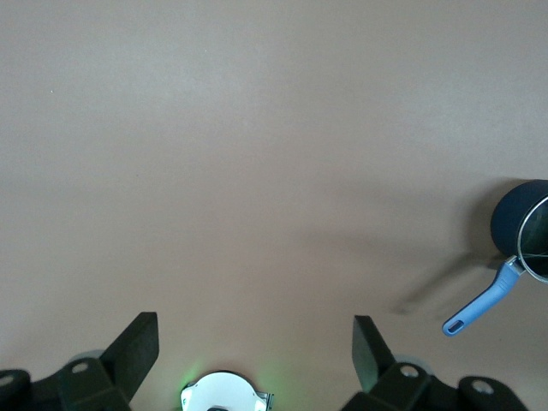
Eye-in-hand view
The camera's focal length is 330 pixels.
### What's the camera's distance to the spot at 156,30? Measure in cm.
Approximately 55.9 cm

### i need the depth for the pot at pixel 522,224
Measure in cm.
Approximately 53.0 cm

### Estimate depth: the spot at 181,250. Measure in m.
Approximately 0.652 m

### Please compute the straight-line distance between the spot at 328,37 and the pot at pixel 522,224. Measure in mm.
Approximately 442 mm

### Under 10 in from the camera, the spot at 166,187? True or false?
False

